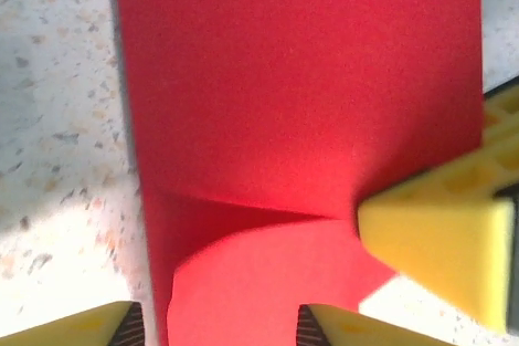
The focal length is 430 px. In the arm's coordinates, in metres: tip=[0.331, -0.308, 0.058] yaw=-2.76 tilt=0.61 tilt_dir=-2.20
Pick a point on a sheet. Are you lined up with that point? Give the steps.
Sheet: at (303, 66)
Going straight down, the gripper lands at: (140, 252)
Offset right in the image ≈ 0.041 m
Offset up in the image ≈ 0.057 m
Image right, in the arm's axes = (cos(yaw), sin(yaw)) = (cos(-2.76), sin(-2.76)) = (-0.928, -0.372)
Image up, in the arm's axes = (-sin(yaw), cos(yaw)) = (0.372, -0.928)
Move = offset right × image right + offset up × image up = 0.041 × (-0.928, -0.372) + 0.057 × (0.372, -0.928) = (-0.017, -0.068) m
Goal = tip + move = (0.331, -0.308) + (-0.017, -0.068) = (0.314, -0.376) m
Distance to move = √((-0.017)² + (-0.068)²) = 0.070 m
Lined up (within 0.02 m)? 0.070 ≥ 0.02, so no
